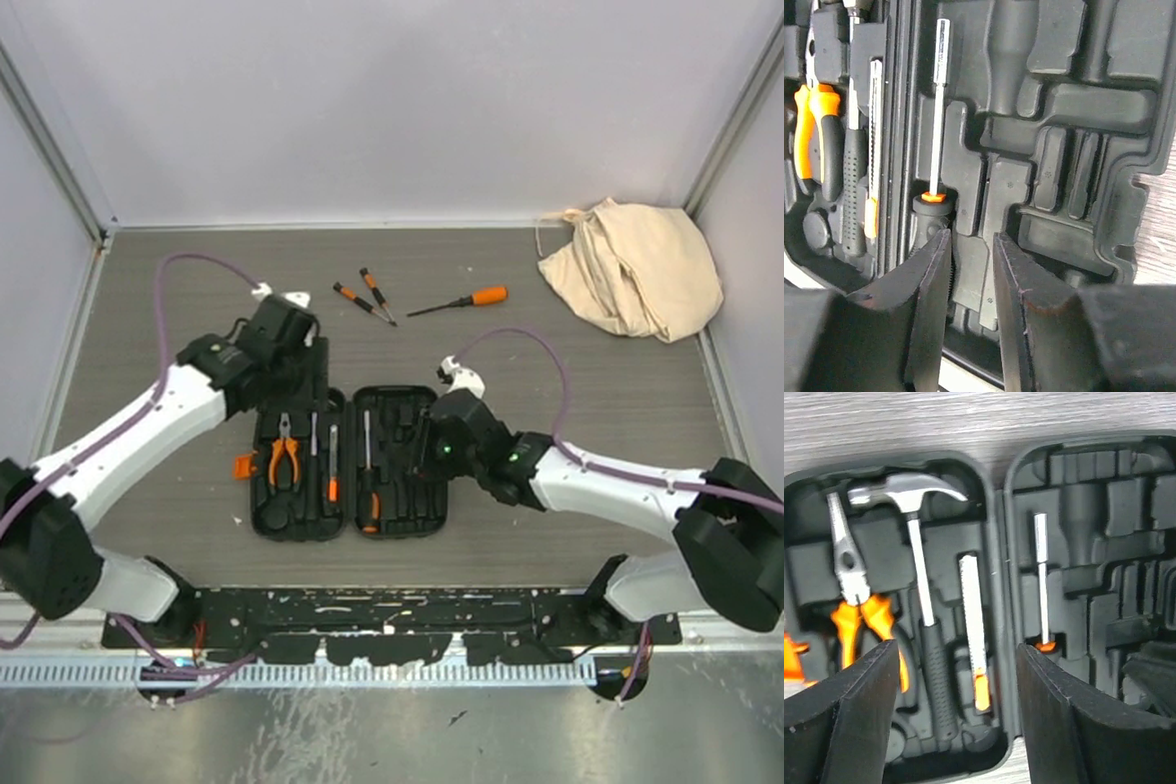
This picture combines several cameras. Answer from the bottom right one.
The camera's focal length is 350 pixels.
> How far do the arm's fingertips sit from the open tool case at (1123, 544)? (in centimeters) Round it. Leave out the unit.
19
